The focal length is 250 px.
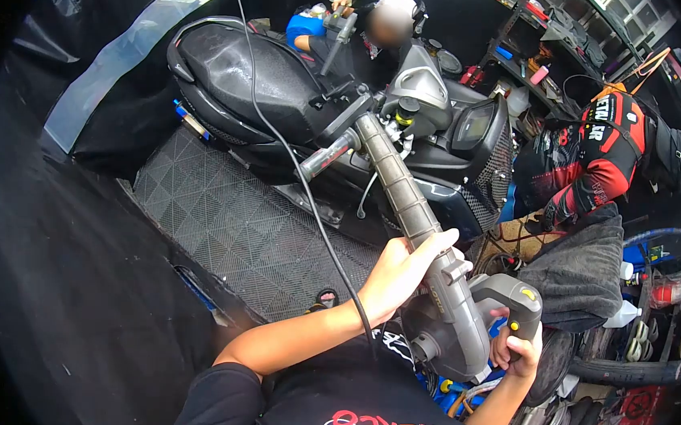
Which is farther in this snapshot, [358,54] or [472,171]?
[358,54]

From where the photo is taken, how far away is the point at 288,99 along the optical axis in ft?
2.740

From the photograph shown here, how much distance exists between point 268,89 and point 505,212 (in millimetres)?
1131

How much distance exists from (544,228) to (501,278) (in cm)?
79.8

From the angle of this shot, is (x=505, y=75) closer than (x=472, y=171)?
No

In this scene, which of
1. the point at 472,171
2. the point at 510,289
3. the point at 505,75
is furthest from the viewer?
the point at 505,75

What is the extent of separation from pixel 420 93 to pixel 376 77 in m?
0.831

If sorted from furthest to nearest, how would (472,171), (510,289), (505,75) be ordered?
(505,75) > (472,171) > (510,289)

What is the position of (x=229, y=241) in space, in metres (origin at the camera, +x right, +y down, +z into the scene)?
(-0.689, 0.179, 1.413)

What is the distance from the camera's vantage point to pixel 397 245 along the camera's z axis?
284 mm

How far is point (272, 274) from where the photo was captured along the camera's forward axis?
54.19 inches

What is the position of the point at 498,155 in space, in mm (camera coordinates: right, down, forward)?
(347, -126, 455)

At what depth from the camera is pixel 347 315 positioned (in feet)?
0.842

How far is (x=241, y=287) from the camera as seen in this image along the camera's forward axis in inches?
52.63

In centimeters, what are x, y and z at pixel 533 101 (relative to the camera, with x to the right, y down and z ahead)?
(143.5, -83.5, 129.4)

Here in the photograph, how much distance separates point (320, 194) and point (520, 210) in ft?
3.245

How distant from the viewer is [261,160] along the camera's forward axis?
100.5 cm

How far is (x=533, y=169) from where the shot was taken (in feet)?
2.400

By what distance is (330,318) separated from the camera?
26.1cm

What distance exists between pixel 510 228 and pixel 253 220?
184.0 cm

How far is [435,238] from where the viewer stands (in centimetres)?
24.1

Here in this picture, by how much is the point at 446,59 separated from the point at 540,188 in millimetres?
1172
